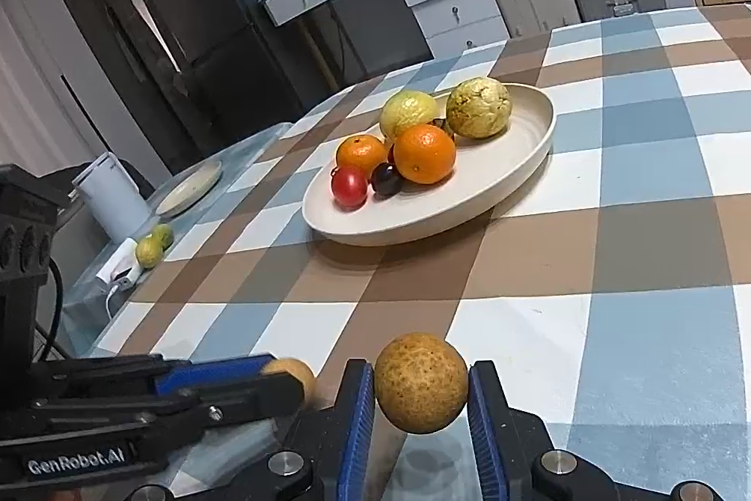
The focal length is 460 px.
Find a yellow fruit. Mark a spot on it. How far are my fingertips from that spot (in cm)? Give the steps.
Where the fingertips would meet: at (422, 390), depth ~ 12.9 cm
Yellow fruit: at (420, 376), depth ~ 11.6 cm
Ahead = object depth - fingertip depth = 11.6 - 12.9 = -1.3 cm
Right of the fingertips ~ -0.1 cm
Down from the fingertips ~ -0.8 cm
Straight-line distance = sqrt(ahead**2 + right**2 + down**2) = sqrt((-1.3)**2 + (-0.1)**2 + (-0.8)**2) = 1.5 cm
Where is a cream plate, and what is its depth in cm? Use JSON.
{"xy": [478, 159], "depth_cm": 32.7}
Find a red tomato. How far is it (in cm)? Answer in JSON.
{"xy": [349, 183], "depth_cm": 33.9}
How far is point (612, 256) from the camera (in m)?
0.208
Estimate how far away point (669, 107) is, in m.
0.284
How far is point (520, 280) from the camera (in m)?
0.222
